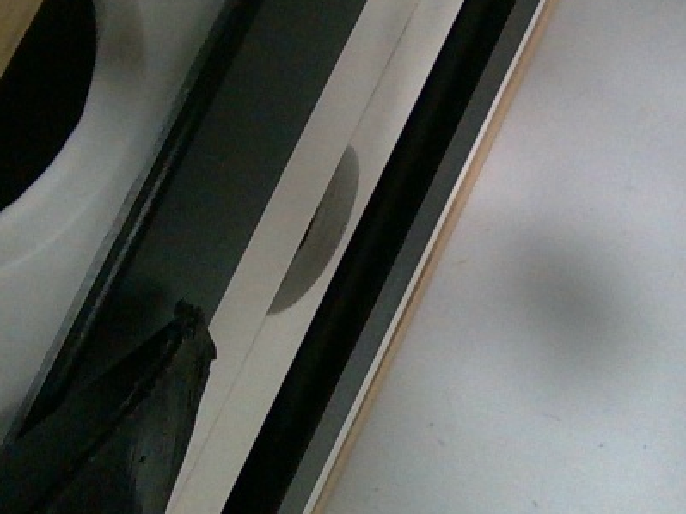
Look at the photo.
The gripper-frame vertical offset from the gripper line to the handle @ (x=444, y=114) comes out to 0.03 m up.
